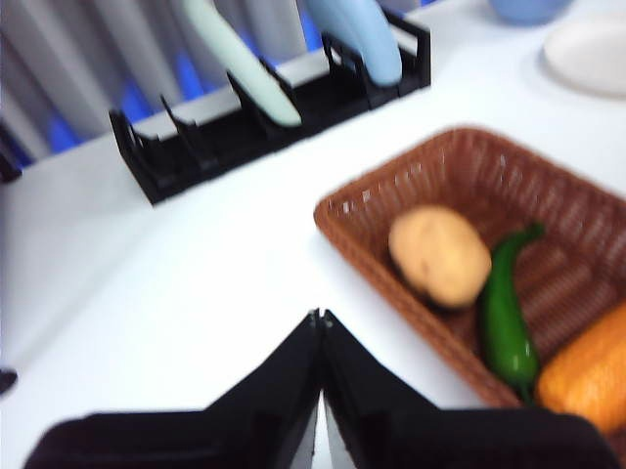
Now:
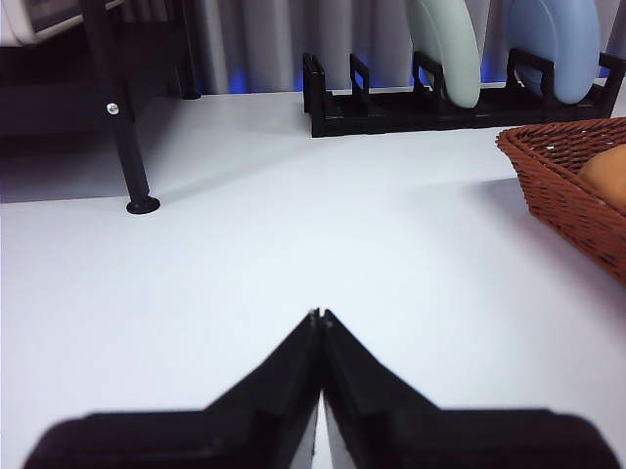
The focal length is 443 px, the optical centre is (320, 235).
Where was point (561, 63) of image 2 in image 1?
[367, 56]
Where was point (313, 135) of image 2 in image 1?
[151, 201]
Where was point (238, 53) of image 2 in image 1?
[42, 107]
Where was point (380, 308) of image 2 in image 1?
hidden
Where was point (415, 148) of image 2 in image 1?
[255, 190]
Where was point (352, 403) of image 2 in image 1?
on the gripper
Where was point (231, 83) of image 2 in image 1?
[51, 137]
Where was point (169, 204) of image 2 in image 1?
[23, 369]
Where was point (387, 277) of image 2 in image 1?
hidden
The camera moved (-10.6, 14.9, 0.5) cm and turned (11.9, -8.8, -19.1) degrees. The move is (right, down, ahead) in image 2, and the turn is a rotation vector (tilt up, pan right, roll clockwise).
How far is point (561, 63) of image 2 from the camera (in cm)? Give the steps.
Match in image 1: (367, 56)
Lens distortion: small
With the camera's turn undone = (367, 56) rotated by (-11.9, 8.8, 19.1) degrees = (473, 185)
Parallax in y = 185 - 63 = 122 px
Pixels from centre = 185 - 235 = -50 px
Depth = (focal length * move down - pixels from centre * move ahead) / parallax = (443 * 14.9 - (-50) * 0.5) / 122 = (6600.7 - (-25)) / 122 = 6625.7 / 122 = 54.3 cm
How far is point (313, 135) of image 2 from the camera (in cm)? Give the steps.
Match in image 1: (151, 201)
Lens distortion: small
With the camera's turn undone = (151, 201) rotated by (-11.9, 8.8, 19.1) degrees = (229, 251)
Parallax in y = 251 - 135 = 116 px
Pixels from centre = 251 - 235 = 16 px
Depth = (focal length * move down - pixels from centre * move ahead) / parallax = (443 * 14.9 - 16 * 0.5) / 116 = (6600.7 - 8) / 116 = 6592.7 / 116 = 56.8 cm
